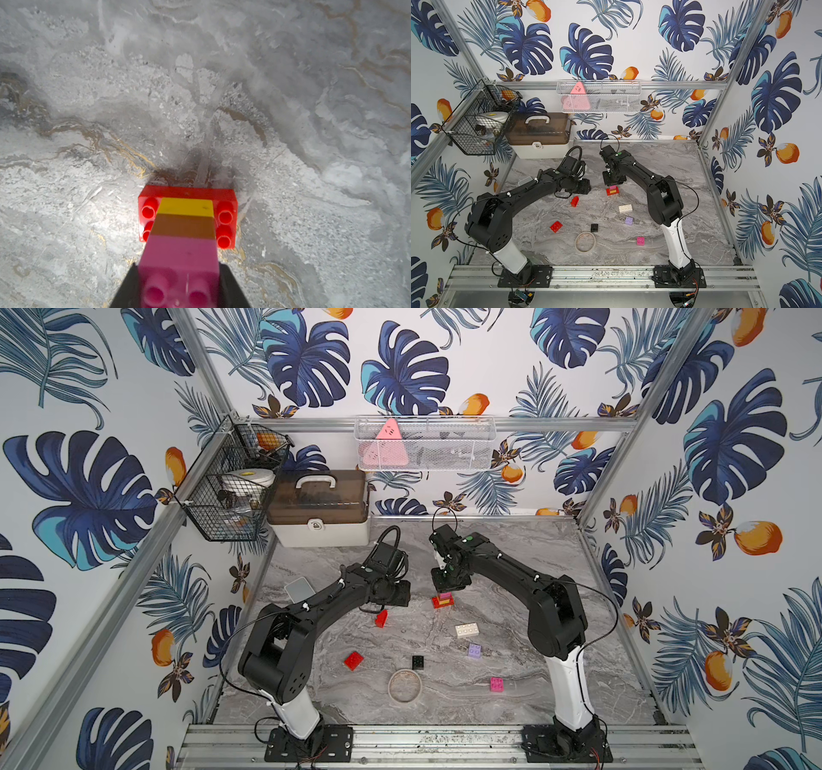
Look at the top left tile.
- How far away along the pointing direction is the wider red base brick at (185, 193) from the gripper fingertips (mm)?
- Approximately 58 mm
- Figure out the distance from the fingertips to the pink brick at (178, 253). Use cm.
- Approximately 1.1 cm
